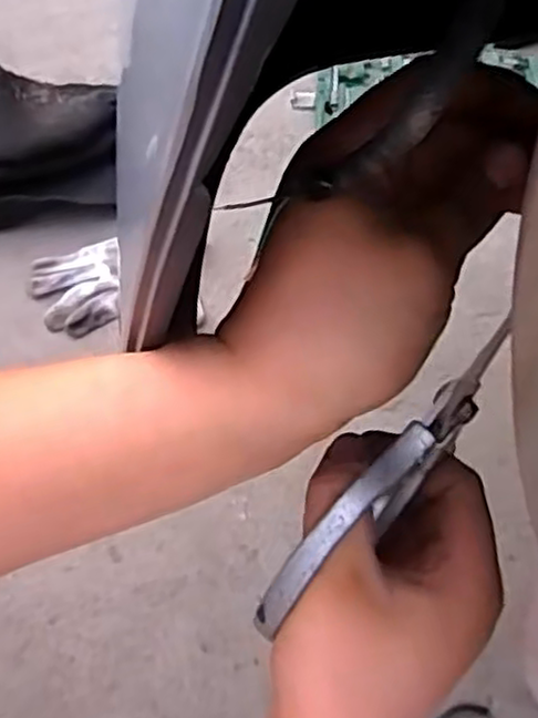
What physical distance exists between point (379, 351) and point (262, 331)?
1.54 inches

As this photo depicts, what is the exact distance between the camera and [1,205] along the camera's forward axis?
817mm

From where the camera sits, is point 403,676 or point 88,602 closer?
point 403,676

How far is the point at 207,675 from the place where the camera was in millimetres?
618

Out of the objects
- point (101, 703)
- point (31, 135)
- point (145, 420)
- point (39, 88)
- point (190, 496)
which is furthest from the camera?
point (39, 88)

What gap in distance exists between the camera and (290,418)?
10.40 inches

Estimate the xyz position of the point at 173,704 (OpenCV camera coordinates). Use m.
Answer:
(-0.073, 0.259, 0.607)

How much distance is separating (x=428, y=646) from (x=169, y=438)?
0.133 metres

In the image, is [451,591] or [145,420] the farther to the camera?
[451,591]

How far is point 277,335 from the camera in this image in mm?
264

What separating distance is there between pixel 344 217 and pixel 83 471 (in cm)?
12.2

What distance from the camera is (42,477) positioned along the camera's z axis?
0.265 meters

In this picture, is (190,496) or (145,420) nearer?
(145,420)

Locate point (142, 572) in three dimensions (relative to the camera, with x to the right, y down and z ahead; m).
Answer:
(-0.105, 0.173, 0.652)

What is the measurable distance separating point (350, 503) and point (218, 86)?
0.195 meters

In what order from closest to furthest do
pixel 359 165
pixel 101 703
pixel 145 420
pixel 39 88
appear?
1. pixel 359 165
2. pixel 145 420
3. pixel 101 703
4. pixel 39 88

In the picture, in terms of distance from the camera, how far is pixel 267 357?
0.866 ft

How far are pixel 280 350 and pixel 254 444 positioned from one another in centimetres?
3.5

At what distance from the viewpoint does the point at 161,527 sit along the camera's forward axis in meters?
0.669

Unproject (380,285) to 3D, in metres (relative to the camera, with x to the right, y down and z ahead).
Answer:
(0.036, -0.024, 0.256)

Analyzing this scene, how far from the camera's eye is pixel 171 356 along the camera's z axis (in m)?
0.272

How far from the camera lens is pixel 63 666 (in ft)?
2.015

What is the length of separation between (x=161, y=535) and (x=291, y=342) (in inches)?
17.41
